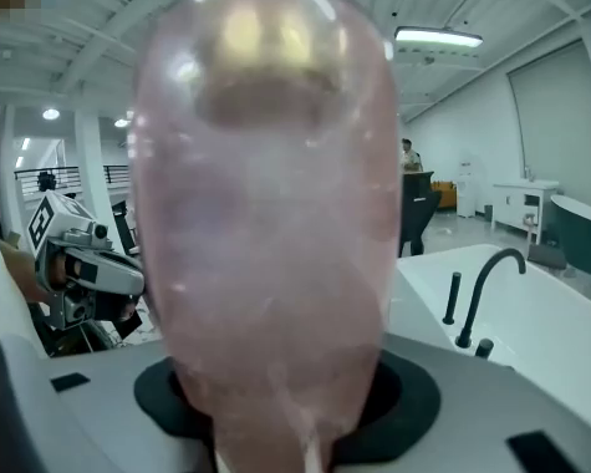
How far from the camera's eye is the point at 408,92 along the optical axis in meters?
3.360

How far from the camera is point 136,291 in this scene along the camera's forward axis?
153 millimetres

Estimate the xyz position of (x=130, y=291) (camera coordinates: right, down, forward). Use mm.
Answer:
(-169, 58, 149)

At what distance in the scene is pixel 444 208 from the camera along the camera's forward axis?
3853 millimetres

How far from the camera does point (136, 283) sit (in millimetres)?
154

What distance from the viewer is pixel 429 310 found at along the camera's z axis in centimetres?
62.5

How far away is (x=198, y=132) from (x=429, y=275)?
1.096m

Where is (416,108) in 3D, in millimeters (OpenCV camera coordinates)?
(3293, -3391, 4043)

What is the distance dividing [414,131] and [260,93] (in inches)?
266.66

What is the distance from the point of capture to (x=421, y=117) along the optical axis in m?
4.304

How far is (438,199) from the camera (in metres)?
1.116

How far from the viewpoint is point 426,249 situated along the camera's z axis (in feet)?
7.724

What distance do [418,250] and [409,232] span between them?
0.242m

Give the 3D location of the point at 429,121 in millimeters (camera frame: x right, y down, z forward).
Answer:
(3628, -3033, 4005)

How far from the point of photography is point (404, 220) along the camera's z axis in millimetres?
1204
